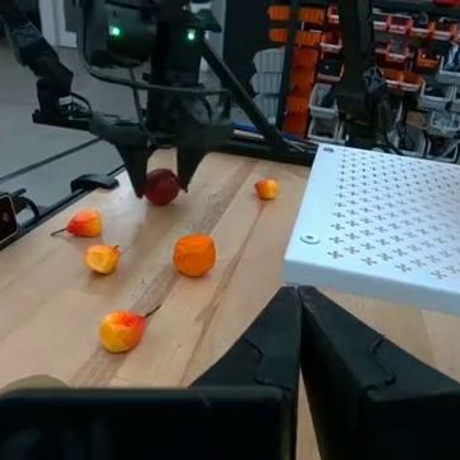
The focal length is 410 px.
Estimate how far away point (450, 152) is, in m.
2.396
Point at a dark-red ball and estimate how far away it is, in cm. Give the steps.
Pixel: (164, 180)
Edges: (162, 169), (162, 205)
Span in pixels = 205 - 169 = 36 px
Real span: about 4.6 cm
Depth = focal length * real span / span in pixels = 410 * 4.6 / 36 = 52.4 cm
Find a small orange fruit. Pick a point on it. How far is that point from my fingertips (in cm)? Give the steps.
Where the fingertips would meet: pixel (295, 302), depth: about 10.9 cm
Small orange fruit: pixel (194, 249), depth: about 39.4 cm
Forward = object depth - fingertip depth = 39.4 - 10.9 = 28.5 cm
Right of the fingertips: about -6.8 cm
Down from the fingertips: about -0.2 cm
Distance = sqrt(forward^2 + right^2 + down^2) = sqrt(28.5^2 + (-6.8)^2 + (-0.2)^2) = 29.3 cm
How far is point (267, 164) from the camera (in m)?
0.752
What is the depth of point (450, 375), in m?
0.322
